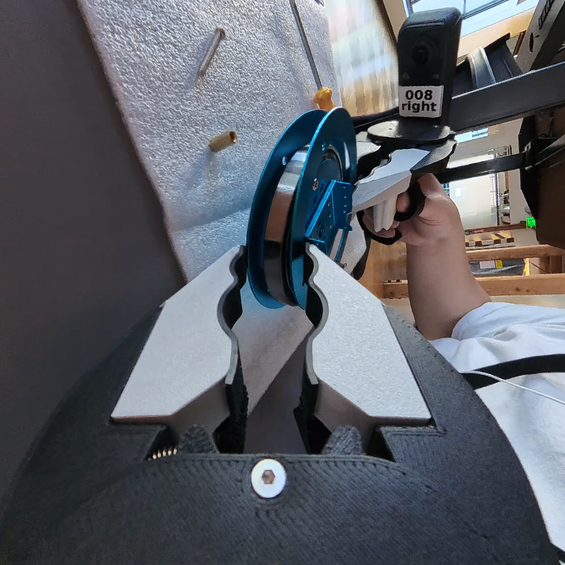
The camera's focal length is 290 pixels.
[request] Say which is more distant from the camera: the point at column 369, row 410 or the point at column 33, row 227.
[reply] the point at column 33, row 227
[request] What's the camera's distance to the point at column 125, row 90?
[reply] 4.6 inches
[request] What is the depth value of the point at column 101, row 378?
[reply] 2.8 inches
[request] Camera-wise, the point at column 9, row 246 or the point at column 364, row 257, which is closer?
[reply] the point at column 9, row 246
